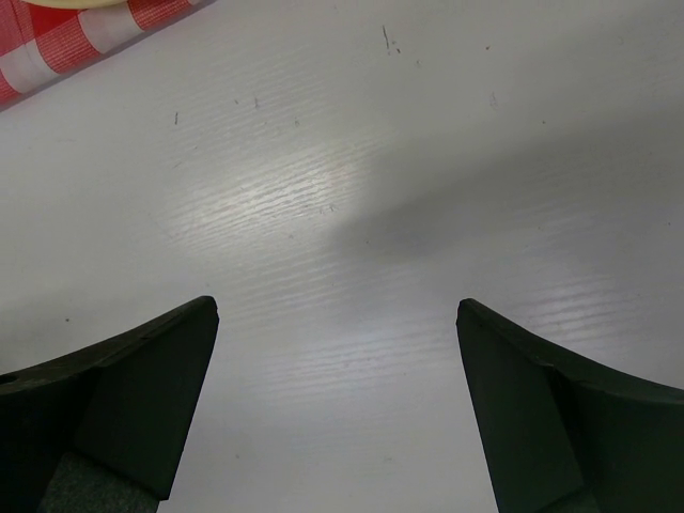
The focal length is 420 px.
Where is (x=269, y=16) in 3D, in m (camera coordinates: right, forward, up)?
(-0.039, 0.198, 0.113)

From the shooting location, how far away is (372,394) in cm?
23.9

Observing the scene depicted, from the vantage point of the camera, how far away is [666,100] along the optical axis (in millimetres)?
174

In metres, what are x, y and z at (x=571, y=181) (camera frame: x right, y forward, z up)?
(0.100, 0.190, 0.033)

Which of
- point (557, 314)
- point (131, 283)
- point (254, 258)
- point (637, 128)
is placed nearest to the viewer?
point (637, 128)

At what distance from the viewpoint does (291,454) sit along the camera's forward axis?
0.263 metres

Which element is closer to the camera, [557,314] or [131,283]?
[557,314]

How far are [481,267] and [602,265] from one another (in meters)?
0.055

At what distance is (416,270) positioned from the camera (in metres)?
0.215

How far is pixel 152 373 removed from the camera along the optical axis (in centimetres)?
10.4

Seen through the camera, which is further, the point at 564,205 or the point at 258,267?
the point at 258,267

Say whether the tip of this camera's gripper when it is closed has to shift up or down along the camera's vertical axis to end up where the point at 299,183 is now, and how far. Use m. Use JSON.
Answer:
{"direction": "up", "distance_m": 0.055}

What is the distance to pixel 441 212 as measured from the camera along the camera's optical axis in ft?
0.673

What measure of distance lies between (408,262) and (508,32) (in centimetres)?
11.3

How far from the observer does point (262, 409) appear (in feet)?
0.848

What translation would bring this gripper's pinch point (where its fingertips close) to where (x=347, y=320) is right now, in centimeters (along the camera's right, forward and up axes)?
(0.4, 8.1, -1.7)

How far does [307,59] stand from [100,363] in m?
0.165

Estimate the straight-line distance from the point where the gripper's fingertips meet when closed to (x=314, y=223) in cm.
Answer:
8.0

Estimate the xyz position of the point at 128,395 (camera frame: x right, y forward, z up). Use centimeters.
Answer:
(-5.1, 9.4, -3.2)

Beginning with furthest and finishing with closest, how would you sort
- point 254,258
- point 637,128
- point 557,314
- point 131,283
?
point 131,283, point 254,258, point 557,314, point 637,128

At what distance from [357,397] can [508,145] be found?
157 mm

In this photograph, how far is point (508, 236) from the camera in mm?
202

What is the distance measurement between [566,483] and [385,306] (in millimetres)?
155

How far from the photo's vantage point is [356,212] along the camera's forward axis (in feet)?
0.703

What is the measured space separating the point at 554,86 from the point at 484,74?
30mm

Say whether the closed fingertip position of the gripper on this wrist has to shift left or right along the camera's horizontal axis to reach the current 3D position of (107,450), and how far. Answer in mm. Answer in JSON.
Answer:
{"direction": "left", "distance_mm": 45}

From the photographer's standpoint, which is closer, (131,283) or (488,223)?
(488,223)
